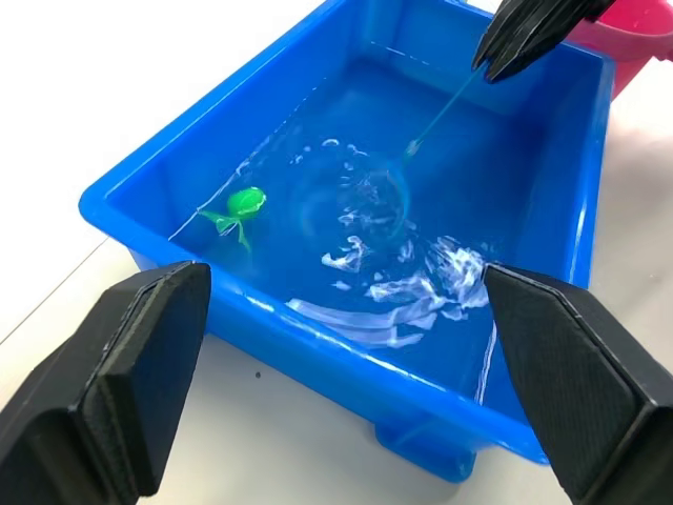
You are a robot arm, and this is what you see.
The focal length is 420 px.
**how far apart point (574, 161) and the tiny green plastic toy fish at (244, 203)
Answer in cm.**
I get 18 cm.

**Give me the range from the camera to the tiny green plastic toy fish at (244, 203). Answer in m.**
Roughly 0.22 m from the viewpoint.

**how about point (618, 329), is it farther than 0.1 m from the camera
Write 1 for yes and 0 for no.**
0

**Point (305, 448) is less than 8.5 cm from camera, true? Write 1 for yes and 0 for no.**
0

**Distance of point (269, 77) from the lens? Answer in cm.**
Looks like 22 cm.

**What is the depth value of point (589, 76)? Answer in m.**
It's roughly 0.28 m from the lens.

